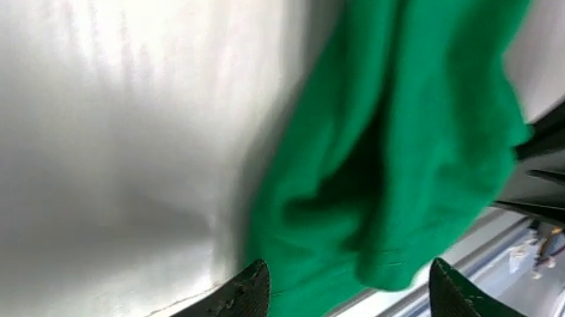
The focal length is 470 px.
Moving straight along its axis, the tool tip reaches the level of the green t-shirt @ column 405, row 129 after 4 cm.
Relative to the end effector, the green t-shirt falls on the right.
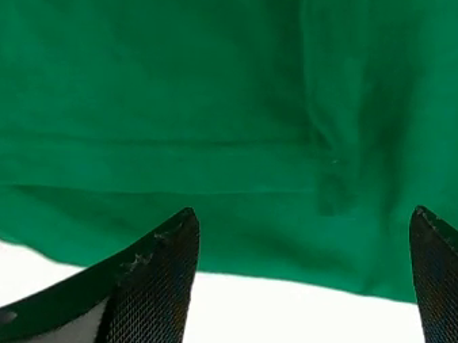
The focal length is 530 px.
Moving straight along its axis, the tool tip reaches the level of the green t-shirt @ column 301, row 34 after 7 cm.
